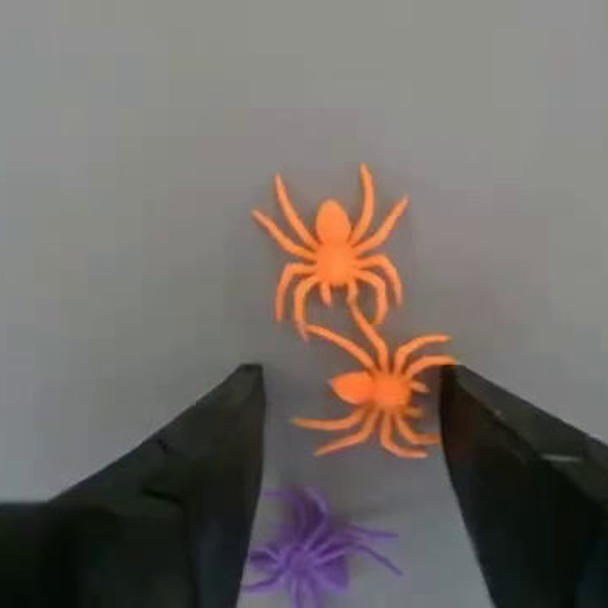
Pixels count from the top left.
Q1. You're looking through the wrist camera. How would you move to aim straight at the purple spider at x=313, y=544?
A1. In the wrist camera view, aligning the jaws with the purple spider at x=313, y=544 takes a move of 0.008 meters to the left and 0.027 meters down.

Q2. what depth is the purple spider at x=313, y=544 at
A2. The estimated depth of the purple spider at x=313, y=544 from the camera is 0.108 meters.

